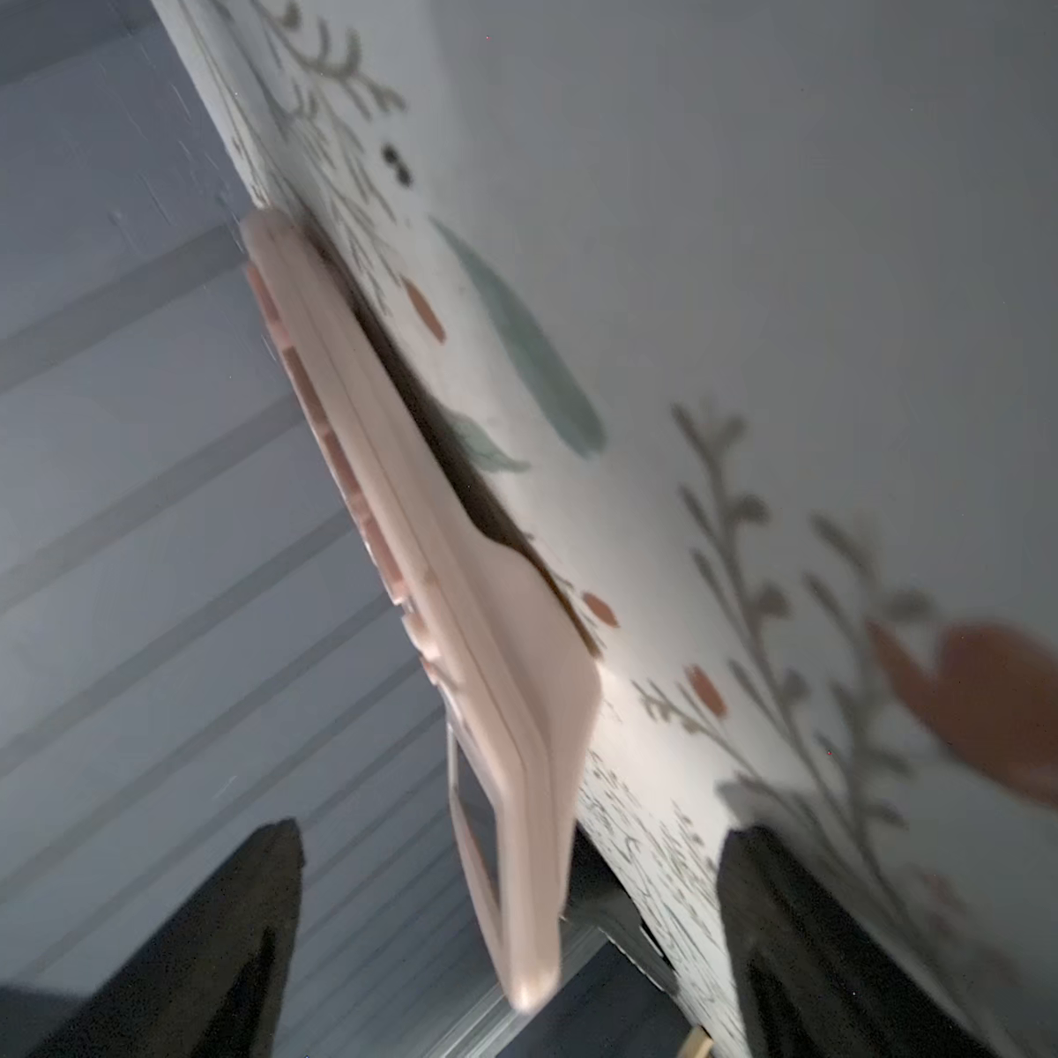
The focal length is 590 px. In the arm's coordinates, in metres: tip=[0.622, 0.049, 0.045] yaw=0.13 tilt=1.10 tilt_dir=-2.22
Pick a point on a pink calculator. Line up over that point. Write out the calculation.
Pink calculator: at (494, 734)
Spot straight below the gripper: (527, 851)
Error right in the picture: about -0.017 m
Error up in the picture: about 0.003 m
Picture right, in the arm's axes = (cos(yaw), sin(yaw)) = (cos(0.13), sin(0.13)) = (0.992, 0.130)
Picture up, in the arm's axes = (-sin(yaw), cos(yaw)) = (-0.130, 0.992)
Move = error right * picture right + error up * picture up = -0.017 * (0.992, 0.130) + 0.003 * (-0.130, 0.992) = (-0.017, 0.001) m
Target = tip + move = (0.622, 0.049) + (-0.017, 0.001) = (0.605, 0.050) m
Distance to move = sqrt((-0.017)^2 + 0.001^2) = 0.017 m
Lined up already (within 0.02 m)? 0.017 < 0.02, so yes
